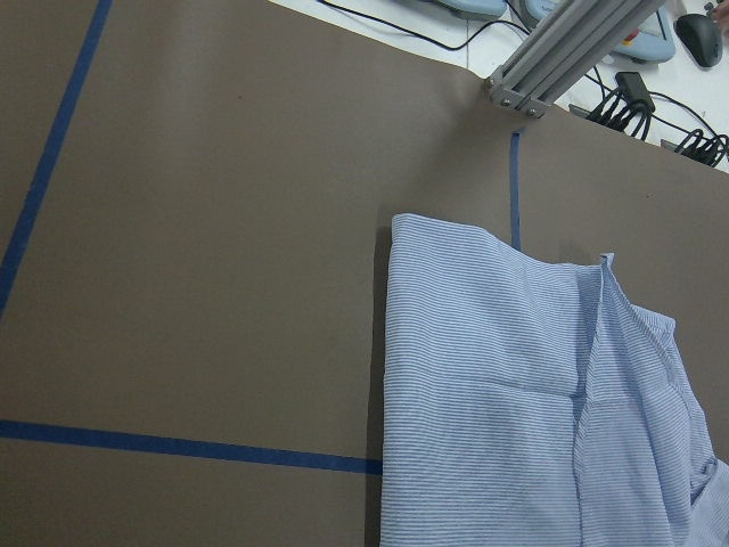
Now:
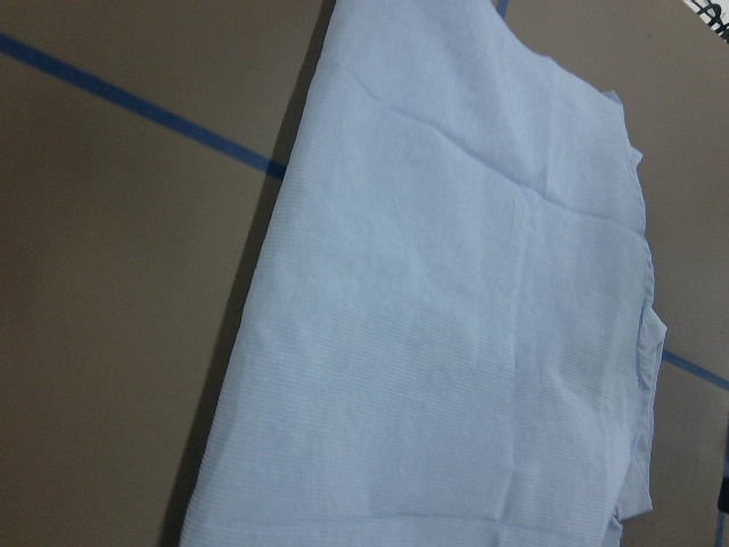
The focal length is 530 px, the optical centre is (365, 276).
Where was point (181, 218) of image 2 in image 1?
[310, 540]
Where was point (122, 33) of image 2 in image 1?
[238, 399]
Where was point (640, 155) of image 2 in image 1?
[674, 321]
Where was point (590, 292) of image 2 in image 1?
[661, 482]
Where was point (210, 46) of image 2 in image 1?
[302, 381]
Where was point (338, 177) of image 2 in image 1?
[424, 459]
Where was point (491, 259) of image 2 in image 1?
[565, 479]
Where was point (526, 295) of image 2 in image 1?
[605, 504]
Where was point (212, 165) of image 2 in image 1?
[324, 483]
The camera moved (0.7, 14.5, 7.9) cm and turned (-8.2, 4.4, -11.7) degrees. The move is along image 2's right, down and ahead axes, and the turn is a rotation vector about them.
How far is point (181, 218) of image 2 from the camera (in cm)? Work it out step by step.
In image 1: (310, 540)
Lens distortion: small
Corrected for the turn = (310, 540) rotated by (8.2, -4.4, 11.7) degrees = (230, 435)
Disparity in y = 435 - 218 = 217 px
Pixels from centre = 435 - 276 = 159 px
Depth = (focal length × move down - pixels from centre × move ahead) / disparity = (530 × 14.5 - 159 × 7.9) / 217 = (7685 - 1256.1) / 217 = 6428.9 / 217 = 29.6 cm
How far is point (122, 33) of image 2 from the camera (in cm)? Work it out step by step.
In image 1: (238, 399)
Lens distortion: small
Corrected for the turn = (238, 399) rotated by (8.2, -4.4, 11.7) degrees = (182, 291)
Disparity in y = 291 - 33 = 258 px
Pixels from centre = 291 - 276 = 15 px
Depth = (focal length × move down - pixels from centre × move ahead) / disparity = (530 × 14.5 - 15 × 7.9) / 258 = (7685 - 118.5) / 258 = 7566.5 / 258 = 29.3 cm
